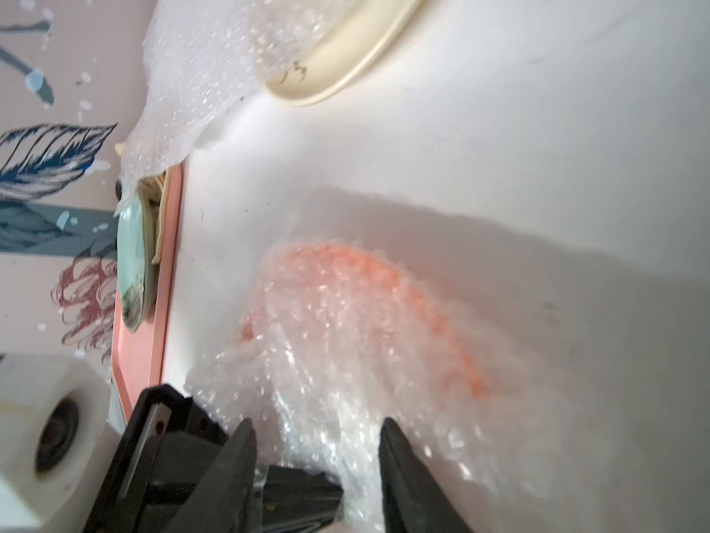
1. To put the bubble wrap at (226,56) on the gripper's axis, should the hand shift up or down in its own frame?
up
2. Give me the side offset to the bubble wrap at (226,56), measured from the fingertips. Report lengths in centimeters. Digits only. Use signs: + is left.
6.2
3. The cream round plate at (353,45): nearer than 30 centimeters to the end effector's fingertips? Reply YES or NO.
YES
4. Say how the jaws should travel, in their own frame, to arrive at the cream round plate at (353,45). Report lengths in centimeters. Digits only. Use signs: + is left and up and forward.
(-1.5, 11.0, 9.6)
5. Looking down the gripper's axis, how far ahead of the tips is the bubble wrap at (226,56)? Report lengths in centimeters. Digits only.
17.2
